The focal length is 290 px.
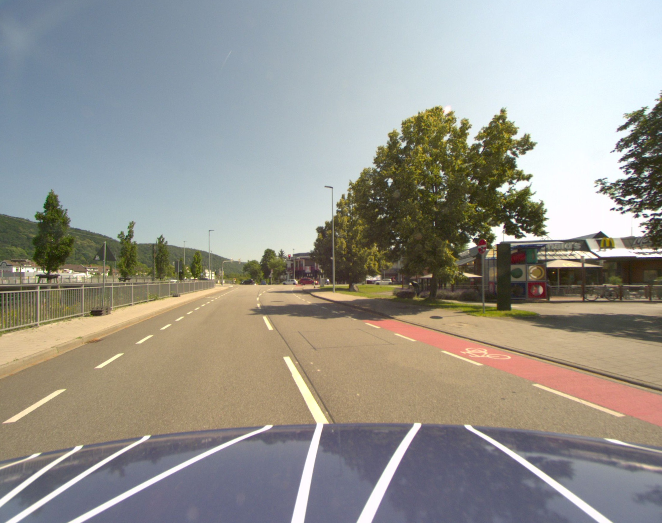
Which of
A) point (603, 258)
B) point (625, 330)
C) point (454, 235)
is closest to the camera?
point (625, 330)

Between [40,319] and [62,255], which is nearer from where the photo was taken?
[40,319]

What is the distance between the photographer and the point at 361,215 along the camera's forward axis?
16157mm

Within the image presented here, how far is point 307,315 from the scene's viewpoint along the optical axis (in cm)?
1270

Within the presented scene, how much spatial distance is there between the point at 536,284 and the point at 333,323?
17039mm

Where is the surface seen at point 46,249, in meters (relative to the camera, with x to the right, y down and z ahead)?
(-11.59, -0.45, 11.35)

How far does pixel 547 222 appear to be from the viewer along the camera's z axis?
44.2 feet

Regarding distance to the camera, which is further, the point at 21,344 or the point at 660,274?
the point at 660,274

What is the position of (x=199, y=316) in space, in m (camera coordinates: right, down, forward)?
(-5.89, 2.48, 12.55)

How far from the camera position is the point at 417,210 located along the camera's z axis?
12909 millimetres

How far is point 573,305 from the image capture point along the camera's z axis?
18.1 meters

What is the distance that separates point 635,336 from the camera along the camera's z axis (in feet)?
27.7

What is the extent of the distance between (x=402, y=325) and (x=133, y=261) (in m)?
17.8

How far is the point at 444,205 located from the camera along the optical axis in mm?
13464

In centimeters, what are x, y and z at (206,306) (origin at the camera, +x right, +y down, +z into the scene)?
(-744, 272, 1678)

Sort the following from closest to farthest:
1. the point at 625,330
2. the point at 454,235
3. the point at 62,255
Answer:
1. the point at 625,330
2. the point at 62,255
3. the point at 454,235

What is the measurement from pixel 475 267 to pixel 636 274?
45.0 ft

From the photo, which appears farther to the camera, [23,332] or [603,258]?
[603,258]

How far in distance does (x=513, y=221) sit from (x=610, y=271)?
23.4m

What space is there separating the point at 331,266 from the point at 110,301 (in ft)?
77.7

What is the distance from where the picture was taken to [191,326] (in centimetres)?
998

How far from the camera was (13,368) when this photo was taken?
5.08 metres

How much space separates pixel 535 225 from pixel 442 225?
4339 millimetres
